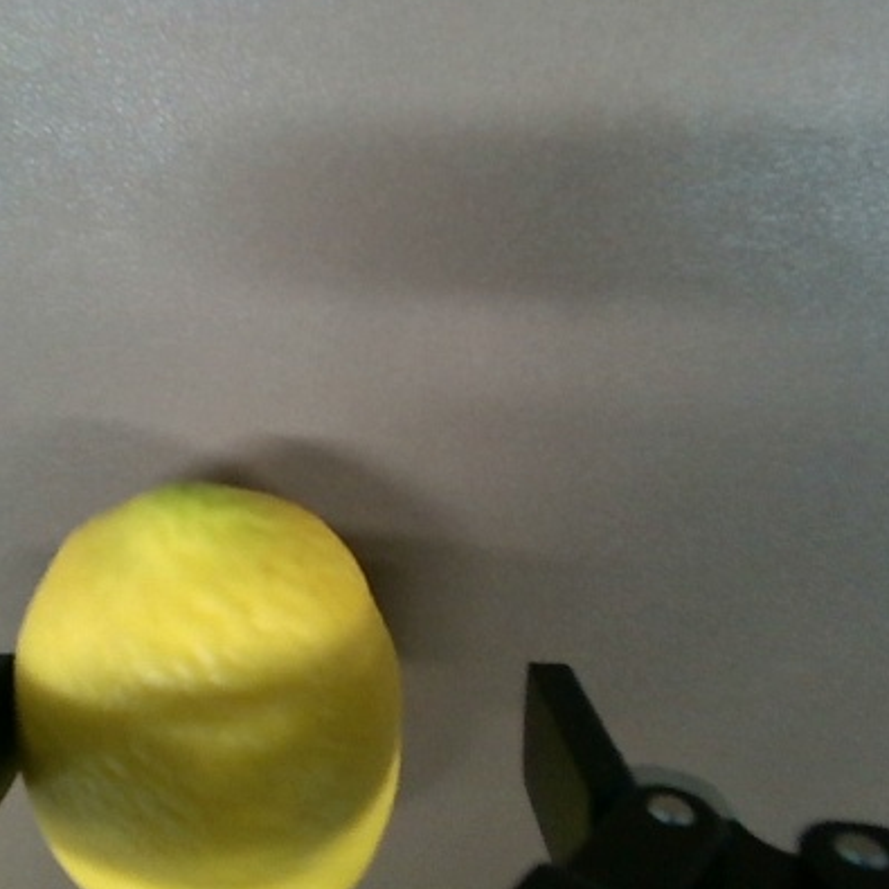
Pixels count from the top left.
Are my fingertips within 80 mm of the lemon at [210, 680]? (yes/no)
Yes
